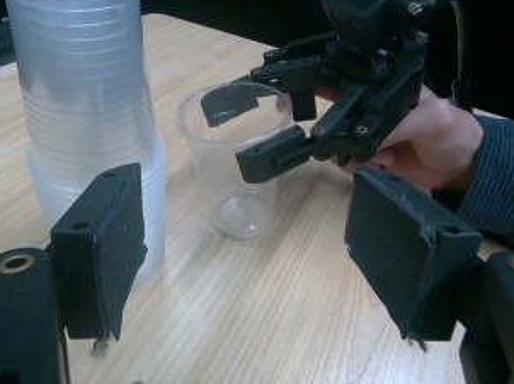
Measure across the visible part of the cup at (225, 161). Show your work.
Actual span ~ 10.3 cm
Endpoints: (214, 226), (240, 82)
Span in the image = sqrt((240 - 214)**2 + (226 - 82)**2) = 146 px
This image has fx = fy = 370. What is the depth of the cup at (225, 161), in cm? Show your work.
Distance from the camera = focal length * actual span / span in the image = 370 * 10.3 / 146 = 26.1 cm
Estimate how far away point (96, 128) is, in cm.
16.0
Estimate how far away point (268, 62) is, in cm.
26.9
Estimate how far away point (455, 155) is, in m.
0.253
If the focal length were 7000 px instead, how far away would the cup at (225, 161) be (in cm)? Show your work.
Distance from the camera = focal length * actual span / span in the image = 7000 * 10.3 / 146 = 493.8 cm
